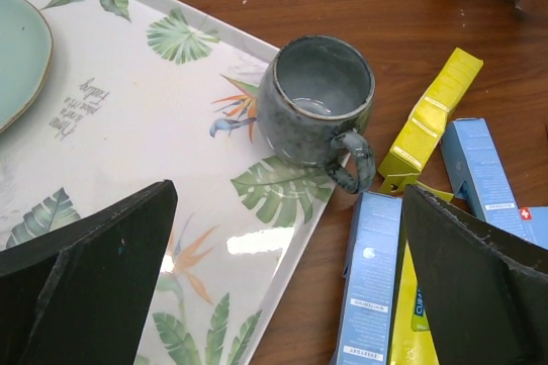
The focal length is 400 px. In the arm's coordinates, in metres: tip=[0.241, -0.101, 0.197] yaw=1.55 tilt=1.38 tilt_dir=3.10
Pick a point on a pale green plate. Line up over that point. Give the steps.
Pale green plate: at (16, 43)
Spot straight below the gripper: (269, 280)
Error right in the image ≈ -0.243 m
Error up in the image ≈ 0.196 m
Image right, in the arm's axes = (cos(yaw), sin(yaw)) = (cos(1.55), sin(1.55)) = (0.021, 1.000)
Image up, in the arm's axes = (-sin(yaw), cos(yaw)) = (-1.000, 0.021)
Move = error right · image right + error up · image up = -0.243 · (0.021, 1.000) + 0.196 · (-1.000, 0.021) = (-0.201, -0.239) m
Goal = tip + move = (0.241, -0.101) + (-0.201, -0.239) = (0.040, -0.340) m
Distance to move = √((-0.201)² + (-0.239)²) = 0.312 m
Lined up already (within 0.02 m)? 0.312 ≥ 0.02, so no
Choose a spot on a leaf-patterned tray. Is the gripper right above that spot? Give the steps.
Leaf-patterned tray: at (147, 101)
Spot straight below the gripper: (269, 280)
Error right in the image ≈ -0.120 m
Error up in the image ≈ 0.152 m
Image right, in the arm's axes = (cos(yaw), sin(yaw)) = (cos(1.55), sin(1.55)) = (0.021, 1.000)
Image up, in the arm's axes = (-sin(yaw), cos(yaw)) = (-1.000, 0.021)
Move = error right · image right + error up · image up = -0.120 · (0.021, 1.000) + 0.152 · (-1.000, 0.021) = (-0.155, -0.117) m
Goal = tip + move = (0.241, -0.101) + (-0.155, -0.117) = (0.086, -0.218) m
Distance to move = √((-0.155)² + (-0.117)²) = 0.194 m
Lined up (within 0.02 m)? 0.194 ≥ 0.02, so no
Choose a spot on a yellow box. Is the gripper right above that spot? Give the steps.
Yellow box: at (415, 145)
Spot straight below the gripper: (269, 280)
Error right in the image ≈ 0.118 m
Error up in the image ≈ 0.105 m
Image right, in the arm's axes = (cos(yaw), sin(yaw)) = (cos(1.55), sin(1.55)) = (0.021, 1.000)
Image up, in the arm's axes = (-sin(yaw), cos(yaw)) = (-1.000, 0.021)
Move = error right · image right + error up · image up = 0.118 · (0.021, 1.000) + 0.105 · (-1.000, 0.021) = (-0.103, 0.120) m
Goal = tip + move = (0.241, -0.101) + (-0.103, 0.120) = (0.138, 0.019) m
Distance to move = √((-0.103)² + 0.120²) = 0.158 m
Lined up (within 0.02 m)? 0.158 ≥ 0.02, so no
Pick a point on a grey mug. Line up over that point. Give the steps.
Grey mug: at (317, 84)
Spot straight below the gripper: (269, 280)
Error right in the image ≈ 0.035 m
Error up in the image ≈ 0.163 m
Image right, in the arm's axes = (cos(yaw), sin(yaw)) = (cos(1.55), sin(1.55)) = (0.021, 1.000)
Image up, in the arm's axes = (-sin(yaw), cos(yaw)) = (-1.000, 0.021)
Move = error right · image right + error up · image up = 0.035 · (0.021, 1.000) + 0.163 · (-1.000, 0.021) = (-0.162, 0.038) m
Goal = tip + move = (0.241, -0.101) + (-0.162, 0.038) = (0.079, -0.063) m
Distance to move = √((-0.162)² + 0.038²) = 0.166 m
Lined up already (within 0.02 m)? 0.166 ≥ 0.02, so no
